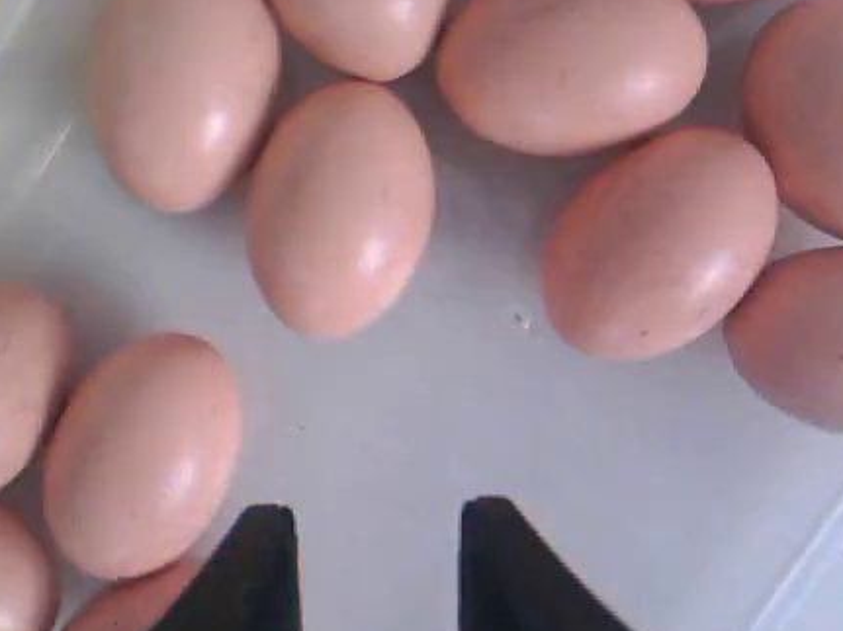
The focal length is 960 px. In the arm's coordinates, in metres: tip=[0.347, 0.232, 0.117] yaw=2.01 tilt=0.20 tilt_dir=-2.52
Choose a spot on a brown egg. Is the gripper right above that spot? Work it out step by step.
Brown egg: at (574, 55)
Where the gripper would land: (380, 350)
Offset right in the image: about 0.038 m
Offset up in the image: about 0.073 m
Image right, in the arm's axes = (cos(yaw), sin(yaw)) = (cos(2.01), sin(2.01)) = (-0.425, 0.905)
Image up, in the arm's axes = (-sin(yaw), cos(yaw)) = (-0.905, -0.425)
Move = offset right * image right + offset up * image up = 0.038 * (-0.425, 0.905) + 0.073 * (-0.905, -0.425) = (-0.082, 0.003) m
Target = tip + move = (0.347, 0.232) + (-0.082, 0.003) = (0.265, 0.235) m
Distance to move = sqrt((-0.082)^2 + 0.003^2) = 0.082 m
Lined up (within 0.02 m)? 0.082 >= 0.02, so no
